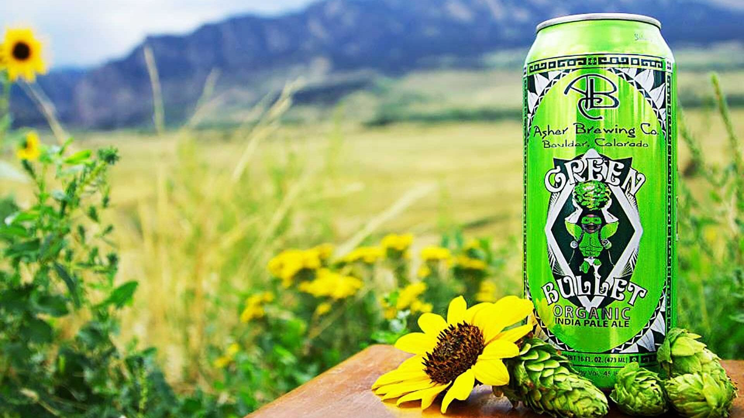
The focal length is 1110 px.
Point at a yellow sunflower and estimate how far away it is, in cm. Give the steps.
Location: (457, 352)
Endpoints: (382, 397), (531, 306)
Size in pixels = √((531 - 382)² + (397 - 306)²) = 175 px
Physical size ≈ 7.8 cm
Distance = focal length · physical size / size in pixels = 1110 · 7.8 / 175 = 49.5 cm
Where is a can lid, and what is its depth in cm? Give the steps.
Location: (598, 18)
Endpoints: (537, 25), (660, 22)
Size in pixels = √((660 - 537)² + (25 - 22)²) = 123 px
Physical size ≈ 5.5 cm
Distance = focal length · physical size / size in pixels = 1110 · 5.5 / 123 = 49.6 cm
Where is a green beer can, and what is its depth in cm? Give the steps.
Location: (600, 189)
Endpoints: (596, 13), (603, 385)
Size in pixels = √((603 - 596)² + (385 - 13)²) = 372 px
Physical size ≈ 16.3 cm
Distance = focal length · physical size / size in pixels = 1110 · 16.3 / 372 = 48.6 cm
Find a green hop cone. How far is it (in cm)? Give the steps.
Location: (688, 355)
Endpoints: (661, 344), (725, 371)
Size in pixels = √((725 - 661)² + (371 - 344)²) = 69 px
Physical size ≈ 3.0 cm
Distance = focal length · physical size / size in pixels = 1110 · 3.0 / 69 = 48.3 cm
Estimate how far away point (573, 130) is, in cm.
47.9
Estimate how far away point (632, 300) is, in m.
0.485
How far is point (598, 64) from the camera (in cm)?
47.7
